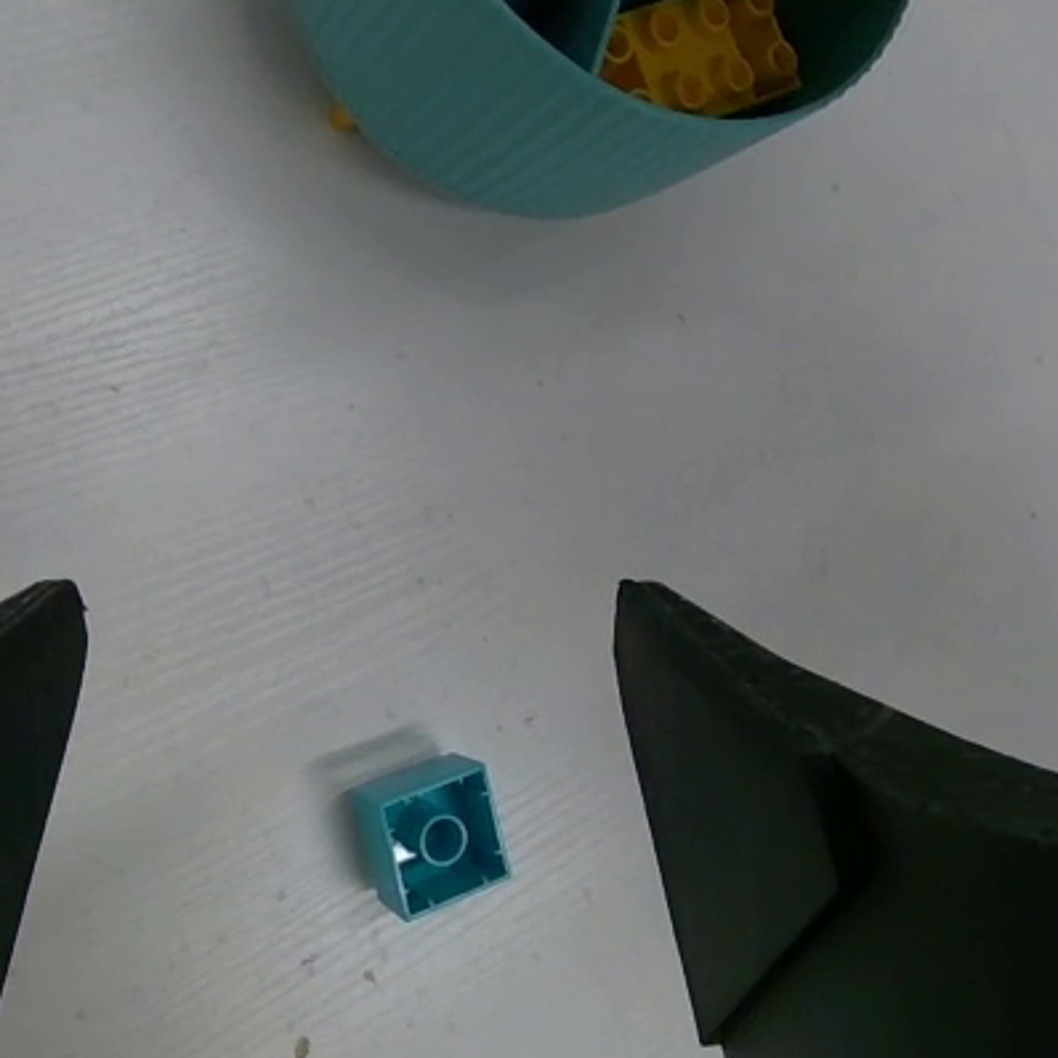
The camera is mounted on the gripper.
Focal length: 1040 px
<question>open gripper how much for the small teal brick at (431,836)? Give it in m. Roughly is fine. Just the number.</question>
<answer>0.04</answer>
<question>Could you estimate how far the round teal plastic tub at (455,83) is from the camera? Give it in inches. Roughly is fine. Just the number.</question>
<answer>9</answer>
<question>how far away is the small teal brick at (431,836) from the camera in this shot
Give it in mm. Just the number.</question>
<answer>277</answer>
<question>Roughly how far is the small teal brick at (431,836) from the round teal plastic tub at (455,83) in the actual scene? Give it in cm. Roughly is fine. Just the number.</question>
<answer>19</answer>
